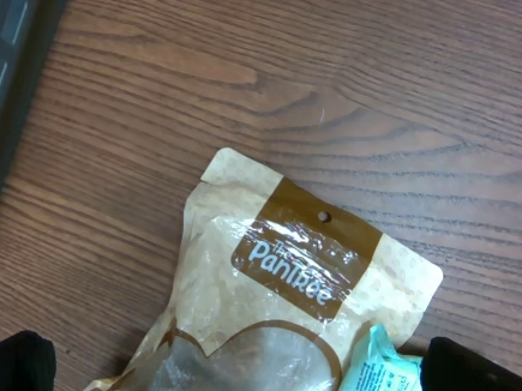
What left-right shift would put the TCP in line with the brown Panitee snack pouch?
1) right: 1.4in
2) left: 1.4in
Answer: 1
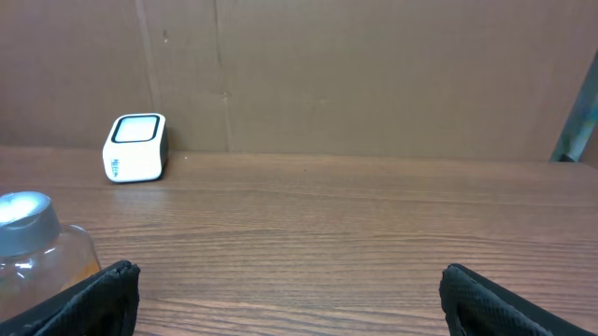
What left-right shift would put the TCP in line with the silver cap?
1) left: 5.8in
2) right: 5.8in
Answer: 1
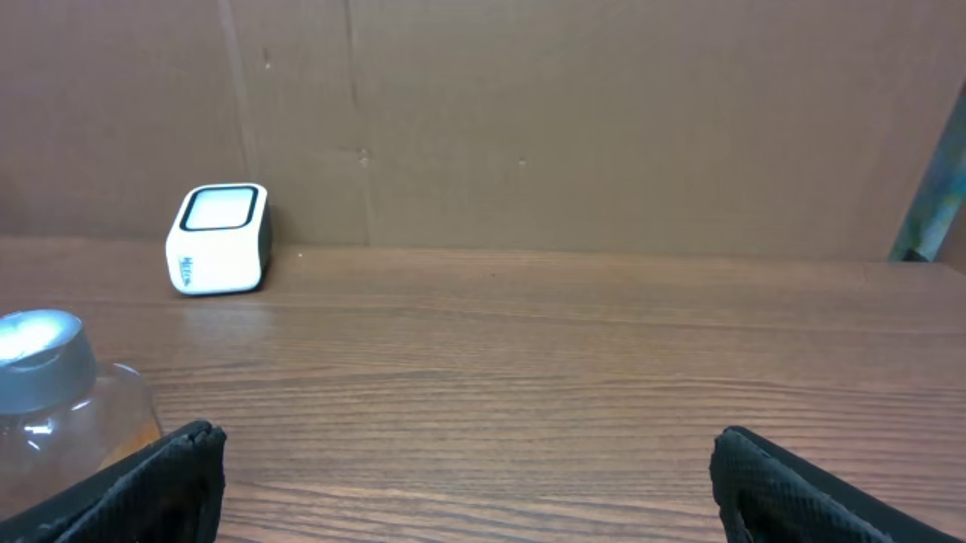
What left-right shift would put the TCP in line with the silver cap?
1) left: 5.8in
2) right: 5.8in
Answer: 1
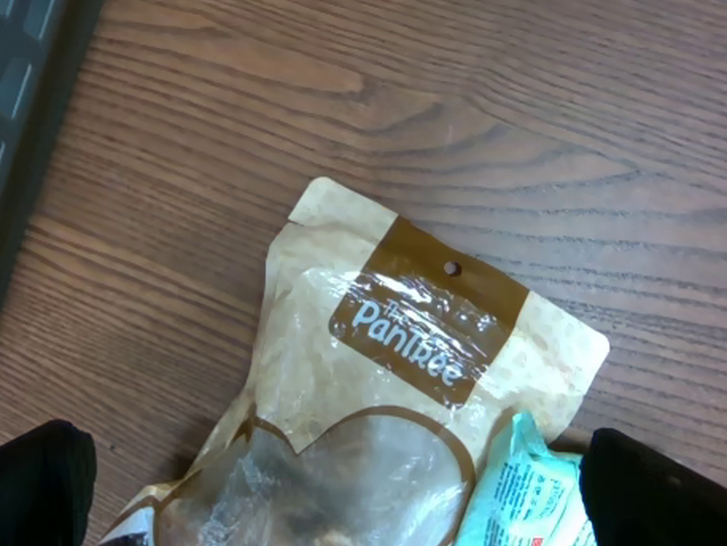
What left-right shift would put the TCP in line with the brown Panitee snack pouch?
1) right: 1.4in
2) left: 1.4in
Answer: 1
